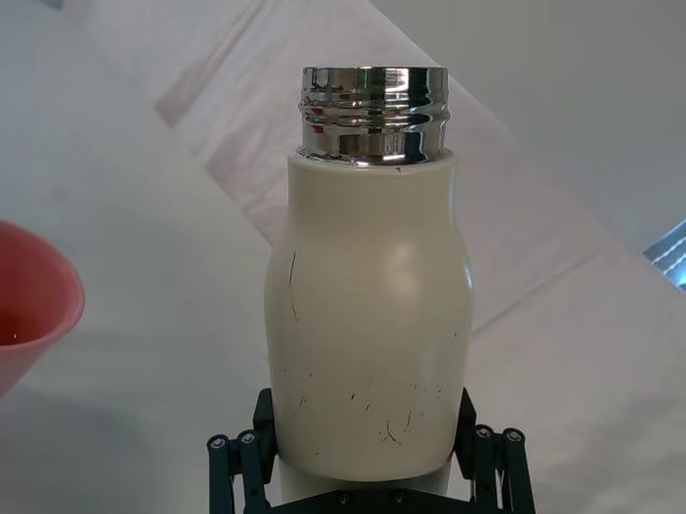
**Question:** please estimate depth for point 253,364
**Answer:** about 35.7 cm

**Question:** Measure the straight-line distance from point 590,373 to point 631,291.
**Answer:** about 10.5 cm

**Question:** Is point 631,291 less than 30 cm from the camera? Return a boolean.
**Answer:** false

